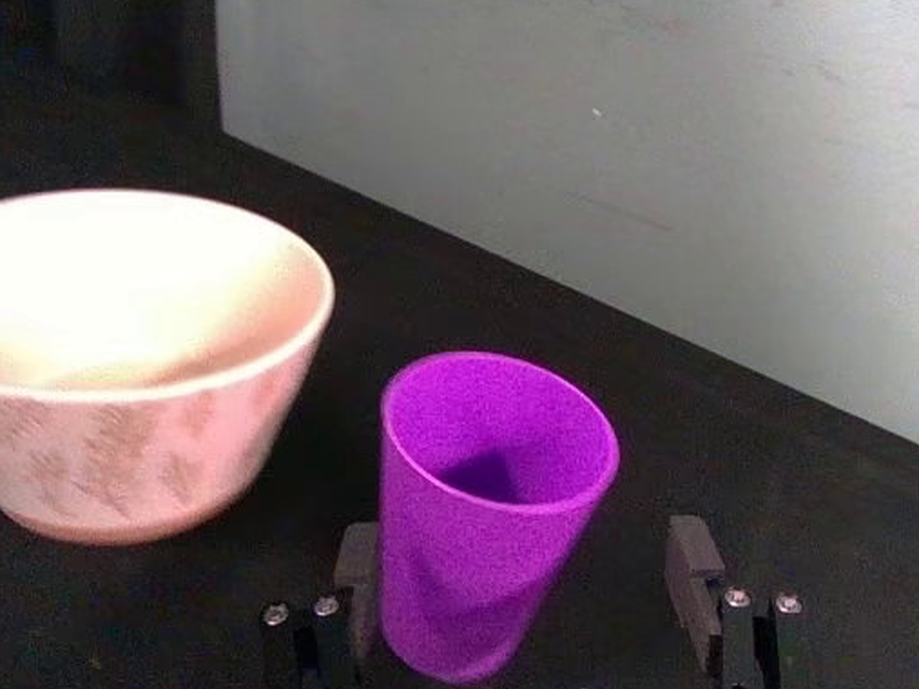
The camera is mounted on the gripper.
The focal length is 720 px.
will need to grip the cup near (499, 456), how wide is it

~55 mm

Which is the closer of the two, the cup near (499, 456) or the bowl near (107, 343)?

the cup

How much length does the cup near (499, 456) have?

~97 mm

